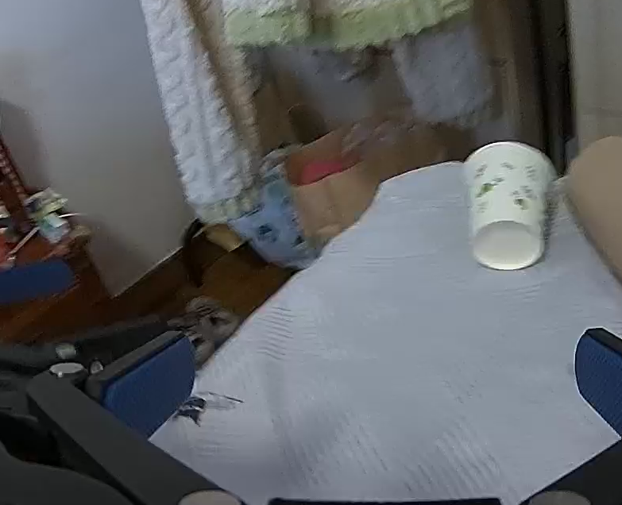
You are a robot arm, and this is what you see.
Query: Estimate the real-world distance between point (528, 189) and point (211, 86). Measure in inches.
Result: ~25.5 inches
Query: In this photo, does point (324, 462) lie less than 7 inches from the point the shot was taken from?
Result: no
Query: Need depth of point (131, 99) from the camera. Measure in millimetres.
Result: Roughly 1449 millimetres from the viewpoint.
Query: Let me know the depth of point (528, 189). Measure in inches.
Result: Maybe 16.0 inches.
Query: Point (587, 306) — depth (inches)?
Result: About 14.5 inches.
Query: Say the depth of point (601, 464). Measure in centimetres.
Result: Looks like 6.2 centimetres.
